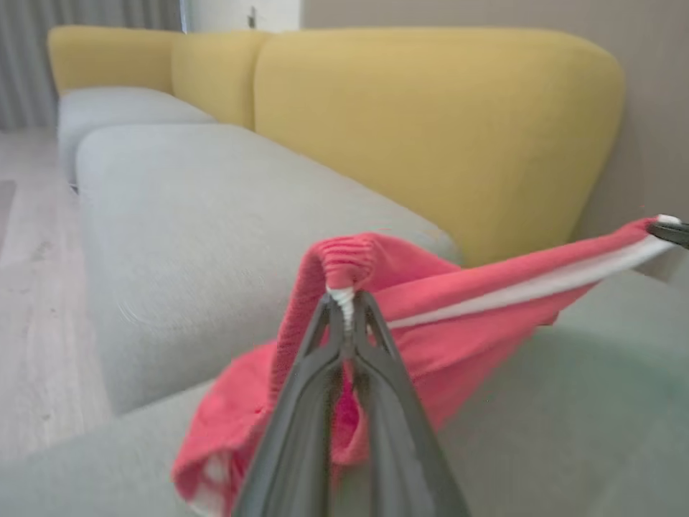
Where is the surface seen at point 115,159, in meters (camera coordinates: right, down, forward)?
(-0.532, -0.231, 0.818)

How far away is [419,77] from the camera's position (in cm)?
72.0

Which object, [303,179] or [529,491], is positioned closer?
[529,491]

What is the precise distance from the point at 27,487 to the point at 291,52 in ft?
3.973

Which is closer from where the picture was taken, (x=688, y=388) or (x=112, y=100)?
(x=688, y=388)

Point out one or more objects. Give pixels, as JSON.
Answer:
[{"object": "garment", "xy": [461, 305]}]

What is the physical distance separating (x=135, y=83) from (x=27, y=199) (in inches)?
42.46

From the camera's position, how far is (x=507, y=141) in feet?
1.953

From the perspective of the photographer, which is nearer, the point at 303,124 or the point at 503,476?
the point at 503,476

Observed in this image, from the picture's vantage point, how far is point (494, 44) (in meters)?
0.617

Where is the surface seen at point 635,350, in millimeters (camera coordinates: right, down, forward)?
(287, 90, 332)

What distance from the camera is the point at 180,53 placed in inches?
77.38

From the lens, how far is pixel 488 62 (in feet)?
2.005

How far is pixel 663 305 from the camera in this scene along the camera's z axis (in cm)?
42.9

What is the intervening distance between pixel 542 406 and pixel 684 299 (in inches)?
14.71

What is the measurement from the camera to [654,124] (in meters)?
0.660

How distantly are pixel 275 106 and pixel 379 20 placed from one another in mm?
446

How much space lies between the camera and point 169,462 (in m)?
0.206
